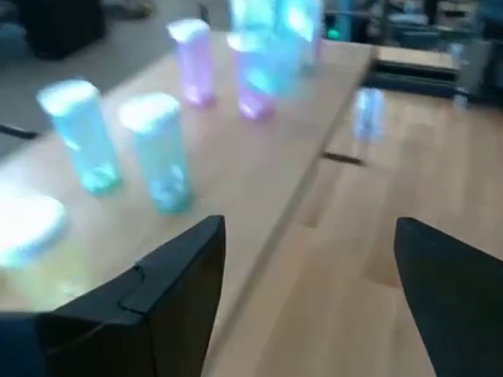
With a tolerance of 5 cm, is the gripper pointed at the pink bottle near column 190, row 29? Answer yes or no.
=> no
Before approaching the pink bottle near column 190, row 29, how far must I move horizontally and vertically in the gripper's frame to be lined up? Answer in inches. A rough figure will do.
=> left: 3, up: 2
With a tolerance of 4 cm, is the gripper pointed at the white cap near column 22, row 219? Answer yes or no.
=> no
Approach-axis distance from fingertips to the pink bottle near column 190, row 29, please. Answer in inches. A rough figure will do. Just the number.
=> 8
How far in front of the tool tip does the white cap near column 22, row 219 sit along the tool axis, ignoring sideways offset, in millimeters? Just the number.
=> 22
